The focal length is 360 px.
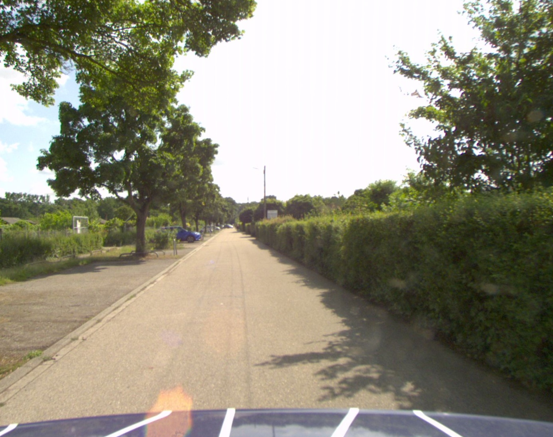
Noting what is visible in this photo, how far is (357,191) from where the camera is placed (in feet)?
138

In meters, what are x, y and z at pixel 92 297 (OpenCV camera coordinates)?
(-4.44, 1.90, 8.20)

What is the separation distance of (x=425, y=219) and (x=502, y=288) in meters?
1.65

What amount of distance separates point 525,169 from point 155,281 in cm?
911

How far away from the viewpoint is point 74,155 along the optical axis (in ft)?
44.6

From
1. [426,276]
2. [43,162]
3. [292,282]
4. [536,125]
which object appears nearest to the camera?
[426,276]

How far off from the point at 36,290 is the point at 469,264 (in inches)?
393

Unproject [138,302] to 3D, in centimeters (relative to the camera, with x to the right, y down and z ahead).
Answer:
(-311, 188, 775)

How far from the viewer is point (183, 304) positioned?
7561 mm

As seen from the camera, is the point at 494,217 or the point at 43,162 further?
the point at 43,162

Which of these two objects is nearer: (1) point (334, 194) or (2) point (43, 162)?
(2) point (43, 162)

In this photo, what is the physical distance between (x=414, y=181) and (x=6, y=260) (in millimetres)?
16273

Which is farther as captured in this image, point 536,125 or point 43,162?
point 43,162

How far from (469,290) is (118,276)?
10614 millimetres

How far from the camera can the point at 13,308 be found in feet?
23.1

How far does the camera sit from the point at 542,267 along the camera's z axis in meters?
3.34

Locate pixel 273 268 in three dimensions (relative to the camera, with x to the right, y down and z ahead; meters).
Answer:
(-0.22, 1.82, 13.24)

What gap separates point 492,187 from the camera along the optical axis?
573 cm

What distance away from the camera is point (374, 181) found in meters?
19.8

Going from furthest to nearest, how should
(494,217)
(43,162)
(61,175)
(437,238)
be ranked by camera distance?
(43,162) > (61,175) > (437,238) > (494,217)

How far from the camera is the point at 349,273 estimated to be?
28.4 feet

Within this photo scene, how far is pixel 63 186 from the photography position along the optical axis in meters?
14.1

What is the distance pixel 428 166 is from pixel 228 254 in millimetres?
14559
